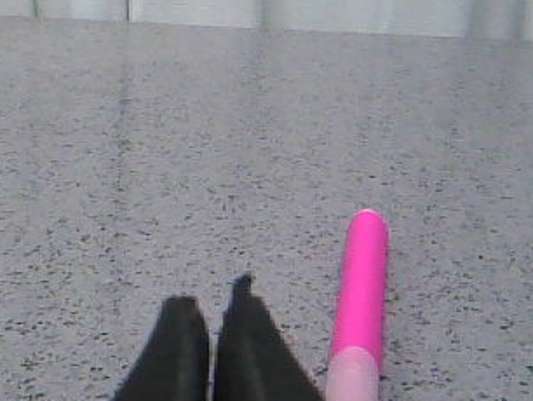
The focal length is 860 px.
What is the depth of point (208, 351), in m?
0.097
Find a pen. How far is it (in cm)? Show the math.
Pixel: (359, 321)
Opposite edges: (334, 327), (381, 331)
Apparent span = sqrt((381 - 334)^2 + (331 - 327)^2) = 47 px
Physical span ≈ 1.5 cm
Distance = focal length * physical span / apparent span = 860 * 1.5 / 47 = 27.4 cm
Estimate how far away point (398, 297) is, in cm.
31.6
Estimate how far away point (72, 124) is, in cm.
46.5
